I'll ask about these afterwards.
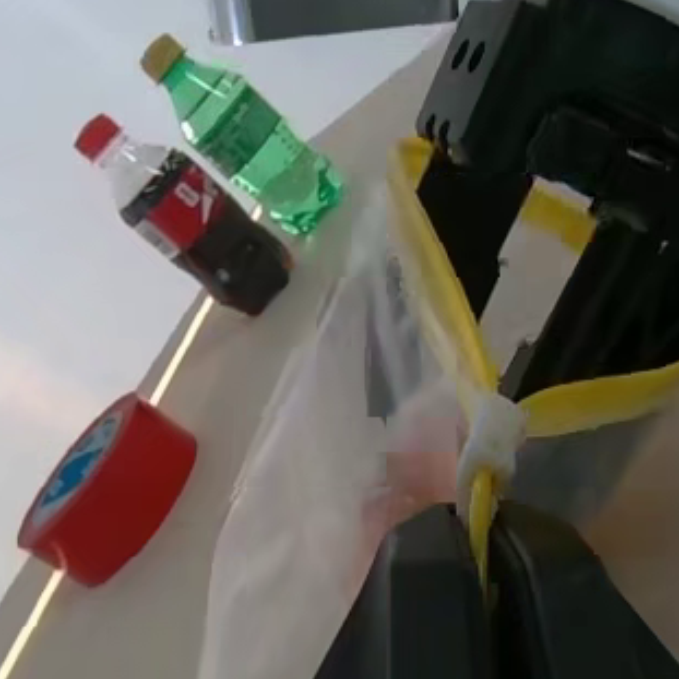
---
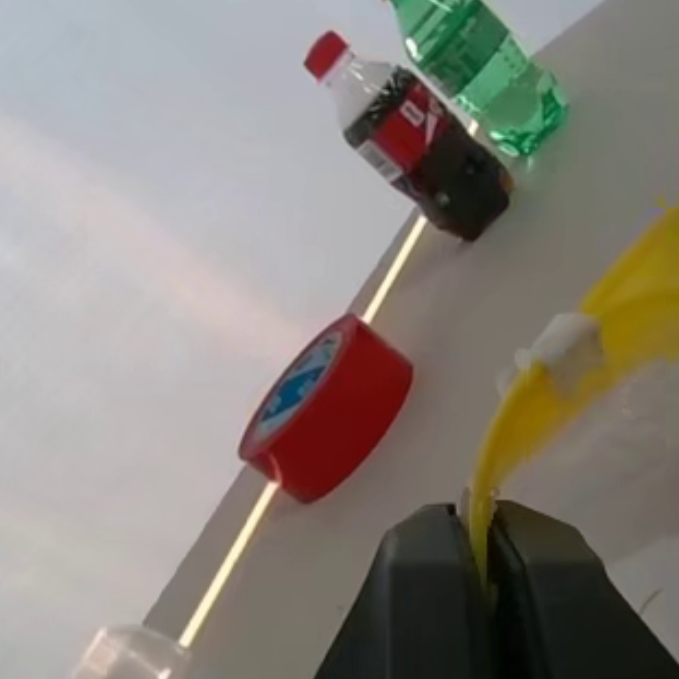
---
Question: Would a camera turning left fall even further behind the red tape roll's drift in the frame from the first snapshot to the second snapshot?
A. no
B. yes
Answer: B. yes

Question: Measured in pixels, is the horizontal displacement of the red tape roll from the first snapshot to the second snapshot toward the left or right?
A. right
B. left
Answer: A. right

